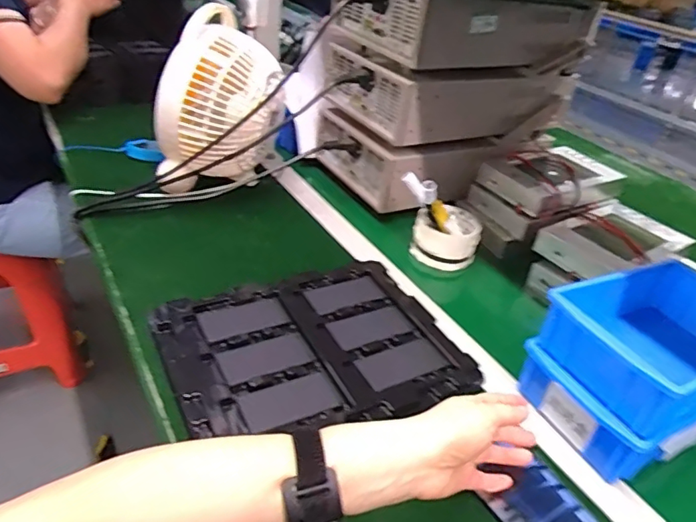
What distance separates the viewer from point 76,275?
1.669 meters

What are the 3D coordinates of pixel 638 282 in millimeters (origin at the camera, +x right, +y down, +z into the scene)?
(303, 22, 551)

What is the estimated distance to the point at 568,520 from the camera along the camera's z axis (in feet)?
1.403

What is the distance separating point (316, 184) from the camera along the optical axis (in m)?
0.950

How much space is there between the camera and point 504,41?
75.6cm

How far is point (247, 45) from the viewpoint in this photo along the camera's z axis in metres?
0.751

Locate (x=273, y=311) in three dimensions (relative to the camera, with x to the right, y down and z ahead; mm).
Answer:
(-79, 54, 561)

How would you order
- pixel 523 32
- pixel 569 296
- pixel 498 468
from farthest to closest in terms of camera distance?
pixel 523 32
pixel 569 296
pixel 498 468

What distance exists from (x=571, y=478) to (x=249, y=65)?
2.059 ft

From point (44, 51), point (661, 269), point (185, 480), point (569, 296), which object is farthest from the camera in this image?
point (44, 51)

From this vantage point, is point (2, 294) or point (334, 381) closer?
point (334, 381)

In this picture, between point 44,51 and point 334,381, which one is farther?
point 44,51

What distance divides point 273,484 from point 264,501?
0.011 meters

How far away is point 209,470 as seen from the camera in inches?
12.96

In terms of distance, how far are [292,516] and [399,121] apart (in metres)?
0.539

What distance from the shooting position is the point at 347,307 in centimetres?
58.7

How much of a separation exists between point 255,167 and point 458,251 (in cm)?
33.4

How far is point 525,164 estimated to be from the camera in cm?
83.2

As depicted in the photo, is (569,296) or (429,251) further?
(429,251)

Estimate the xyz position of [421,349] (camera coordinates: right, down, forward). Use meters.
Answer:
(0.077, 0.092, 0.547)

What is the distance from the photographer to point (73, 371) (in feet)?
4.403

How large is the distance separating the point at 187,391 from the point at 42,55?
73.7cm

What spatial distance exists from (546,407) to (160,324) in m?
0.388
